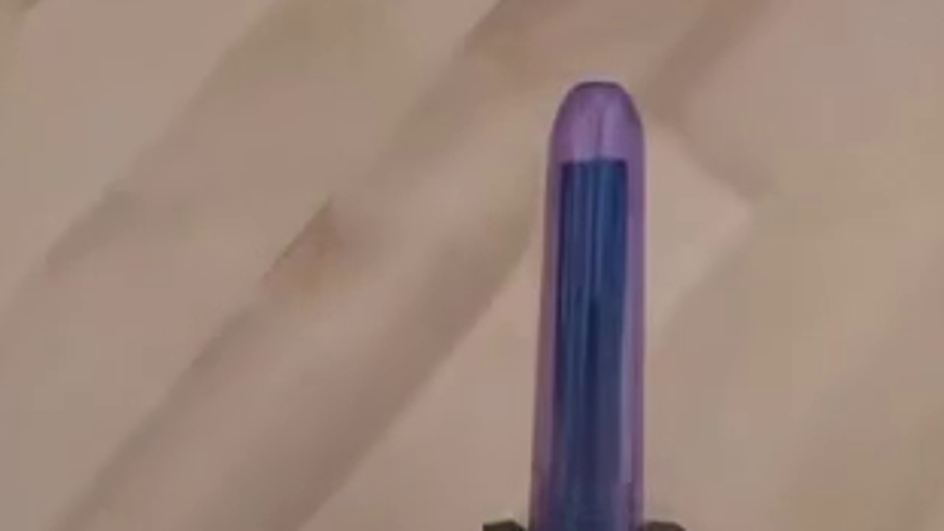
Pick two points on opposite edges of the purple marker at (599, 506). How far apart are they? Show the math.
Physical size: about 1.1 cm
Endpoints: (532, 506), (638, 507)
Size in the image = sqrt((638 - 532)^2 + (507 - 506)^2) = 106 px
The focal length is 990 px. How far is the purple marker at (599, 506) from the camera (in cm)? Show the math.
Depth = focal length * physical size / size in the image = 990 * 1.1 / 106 = 10.3 cm
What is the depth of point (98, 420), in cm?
24.4
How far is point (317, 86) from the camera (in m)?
0.265
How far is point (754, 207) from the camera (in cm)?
27.9
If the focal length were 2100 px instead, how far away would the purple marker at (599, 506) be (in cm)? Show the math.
Depth = focal length * physical size / size in the image = 2100 * 1.1 / 106 = 21.8 cm
